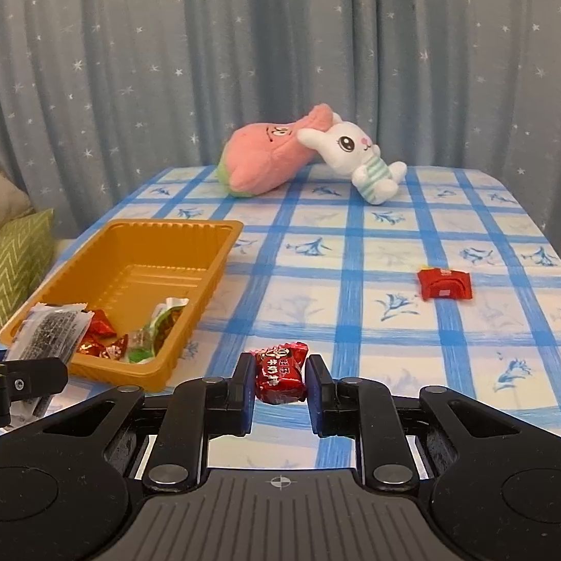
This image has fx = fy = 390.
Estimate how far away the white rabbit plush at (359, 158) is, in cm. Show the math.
Actual span ~ 15.4 cm
Endpoints: (327, 130), (396, 192)
Apparent span = sqrt((396 - 327)**2 + (192 - 130)**2) = 93 px
Distance = focal length * actual span / apparent span = 390 * 15.4 / 93 = 64.6 cm
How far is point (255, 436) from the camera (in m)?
0.304
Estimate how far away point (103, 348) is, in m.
0.379
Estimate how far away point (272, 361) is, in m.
0.135
